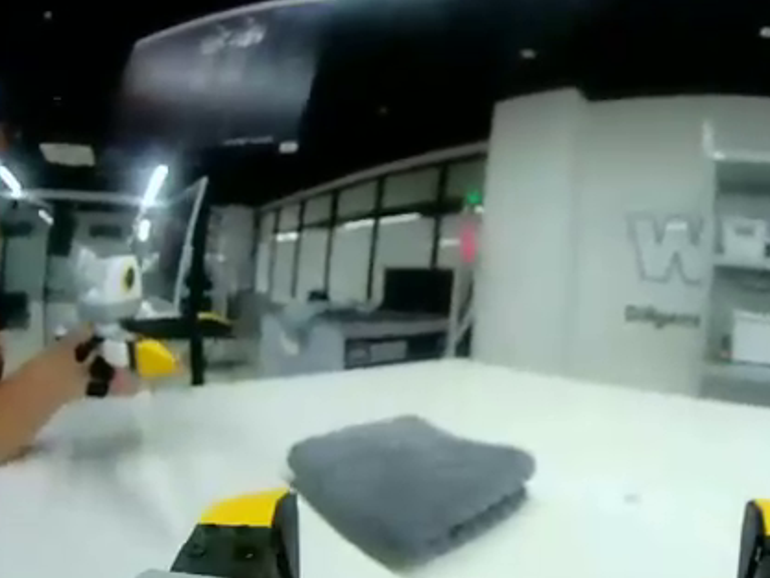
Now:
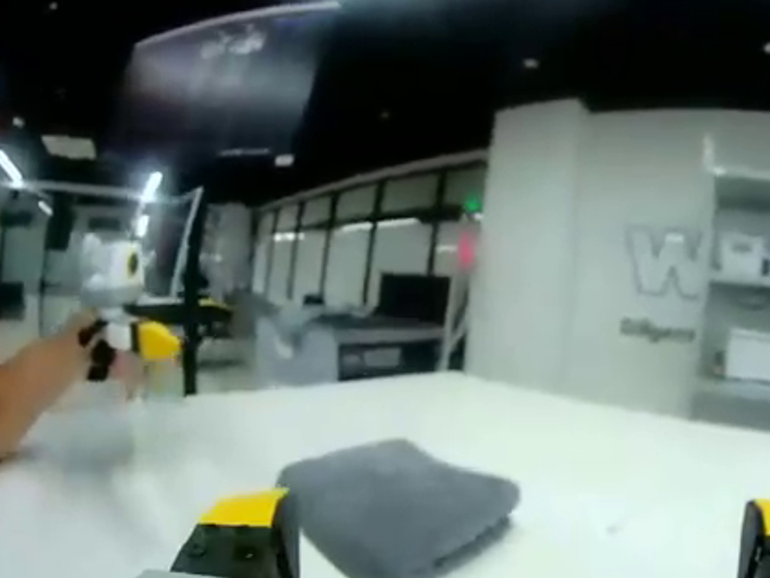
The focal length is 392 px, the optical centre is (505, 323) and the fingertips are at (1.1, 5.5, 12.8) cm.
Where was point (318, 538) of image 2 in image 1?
[330, 513]
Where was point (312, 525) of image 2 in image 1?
[323, 502]
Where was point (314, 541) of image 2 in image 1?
[326, 517]
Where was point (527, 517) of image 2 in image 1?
[542, 489]
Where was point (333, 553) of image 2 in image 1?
[345, 527]
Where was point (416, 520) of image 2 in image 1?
[429, 492]
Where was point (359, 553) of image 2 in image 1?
[372, 526]
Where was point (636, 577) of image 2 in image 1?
[648, 553]
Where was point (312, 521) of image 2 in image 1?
[323, 498]
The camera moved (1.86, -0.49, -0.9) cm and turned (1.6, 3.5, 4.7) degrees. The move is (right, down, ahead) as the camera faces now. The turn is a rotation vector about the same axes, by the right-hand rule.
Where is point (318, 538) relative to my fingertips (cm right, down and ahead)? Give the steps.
Same point in image 1: (330, 513)
Lens distortion: too large to triangulate
Estimated depth: about 24.5 cm
Right of the camera: about -14.5 cm
Down from the camera: about 16.7 cm
Offset = (right, down, depth) - fingertips = (-14.5, 16.7, 24.5) - (1.1, 5.5, 12.8) = (-15.6, 11.2, 11.7) cm
Between the fingers? no
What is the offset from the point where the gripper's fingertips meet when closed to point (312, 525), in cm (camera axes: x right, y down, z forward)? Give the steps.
Same point in image 1: (323, 502)
Lens distortion: too large to triangulate
Estimated depth: about 25.6 cm
Right of the camera: about -15.4 cm
Down from the camera: about 16.2 cm
Offset = (right, down, depth) - fingertips = (-15.4, 16.2, 25.6) - (1.1, 5.5, 12.8) = (-16.5, 10.7, 12.8) cm
Between the fingers? no
